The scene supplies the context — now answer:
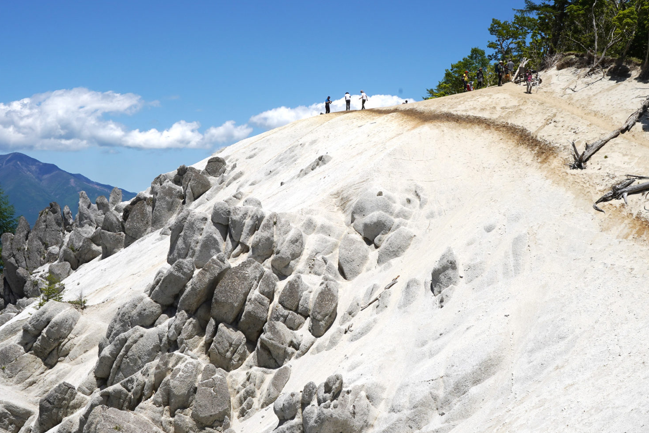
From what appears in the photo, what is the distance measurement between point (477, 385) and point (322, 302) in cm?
733

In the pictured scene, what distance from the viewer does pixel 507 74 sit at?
150ft

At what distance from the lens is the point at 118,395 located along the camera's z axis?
941 inches

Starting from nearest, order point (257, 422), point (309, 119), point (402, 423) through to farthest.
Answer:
point (402, 423) → point (257, 422) → point (309, 119)

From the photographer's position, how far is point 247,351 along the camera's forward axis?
81.2 feet

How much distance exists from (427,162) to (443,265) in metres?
8.87

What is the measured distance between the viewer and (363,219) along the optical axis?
88.8 ft

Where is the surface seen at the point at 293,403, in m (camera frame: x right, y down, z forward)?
(-1.01, 5.99, 20.65)

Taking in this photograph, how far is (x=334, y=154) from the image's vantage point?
3647 centimetres

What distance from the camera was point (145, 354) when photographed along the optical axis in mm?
25443

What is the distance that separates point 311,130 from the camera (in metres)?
44.0

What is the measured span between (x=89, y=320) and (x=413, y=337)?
54.7ft

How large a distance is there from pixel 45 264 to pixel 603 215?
46.4m

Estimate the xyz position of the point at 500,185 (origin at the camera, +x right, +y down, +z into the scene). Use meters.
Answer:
(7.79, -1.38, 27.45)

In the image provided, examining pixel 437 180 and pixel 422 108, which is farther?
pixel 422 108

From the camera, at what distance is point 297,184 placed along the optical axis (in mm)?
34537

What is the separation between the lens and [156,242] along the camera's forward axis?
134 feet

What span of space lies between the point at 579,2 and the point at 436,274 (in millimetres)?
31798

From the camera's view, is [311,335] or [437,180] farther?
[437,180]

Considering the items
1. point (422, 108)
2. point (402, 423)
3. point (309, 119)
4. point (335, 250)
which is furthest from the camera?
point (309, 119)

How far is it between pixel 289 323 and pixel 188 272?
492 centimetres

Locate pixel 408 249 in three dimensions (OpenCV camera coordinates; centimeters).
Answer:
(346, 133, 2581)

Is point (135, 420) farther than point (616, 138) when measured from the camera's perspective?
No
